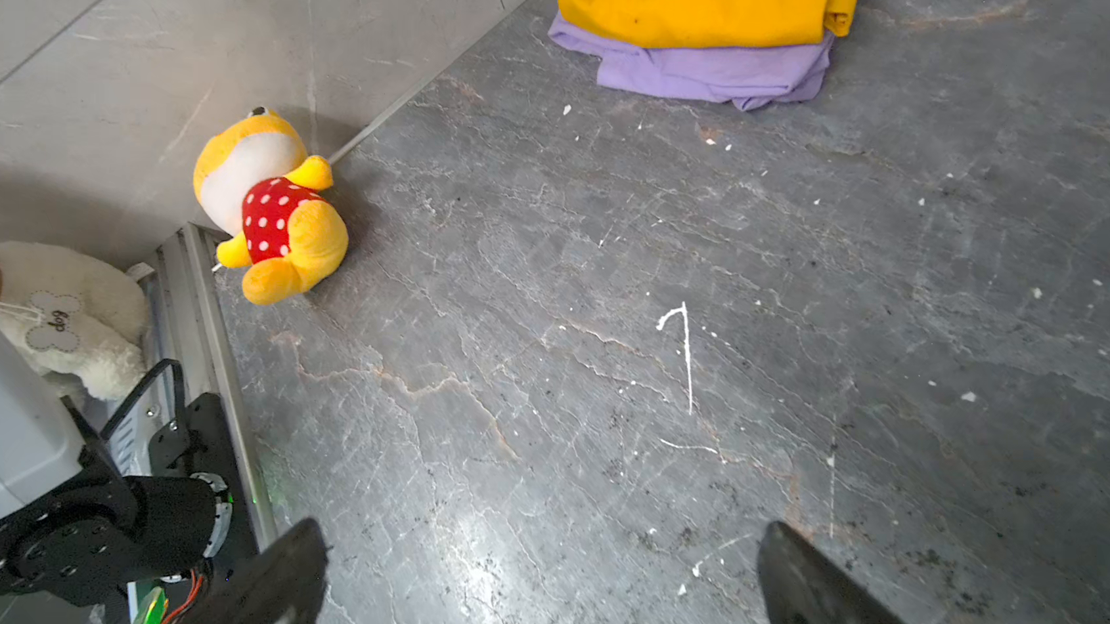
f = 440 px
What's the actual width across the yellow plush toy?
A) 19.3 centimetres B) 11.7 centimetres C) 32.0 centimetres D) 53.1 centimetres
B
